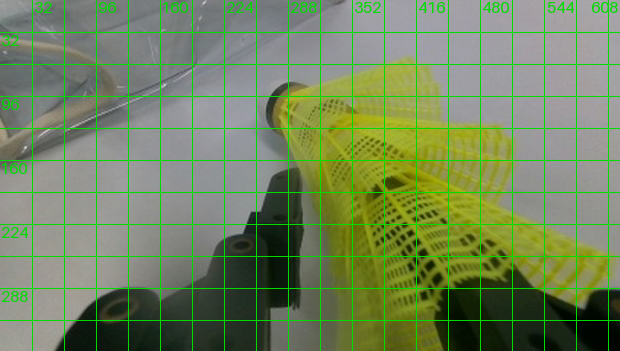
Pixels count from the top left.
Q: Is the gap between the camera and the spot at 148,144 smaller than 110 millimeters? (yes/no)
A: no
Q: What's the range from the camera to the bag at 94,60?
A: Close to 162 millimeters.
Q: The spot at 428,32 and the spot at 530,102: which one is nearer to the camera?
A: The spot at 530,102 is nearer.
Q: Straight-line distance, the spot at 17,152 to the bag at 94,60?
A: Roughly 64 millimeters in a straight line.
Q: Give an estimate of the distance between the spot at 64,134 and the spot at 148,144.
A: I get 51 millimeters.
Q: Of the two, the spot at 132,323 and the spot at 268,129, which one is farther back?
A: Looks like the spot at 268,129.
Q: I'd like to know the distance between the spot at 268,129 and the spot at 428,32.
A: Around 130 millimeters.
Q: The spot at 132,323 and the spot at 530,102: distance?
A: It comes to 192 millimeters.
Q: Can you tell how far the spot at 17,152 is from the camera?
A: Depth: 166 millimeters.
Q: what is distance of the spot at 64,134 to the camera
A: It's 177 millimeters away.
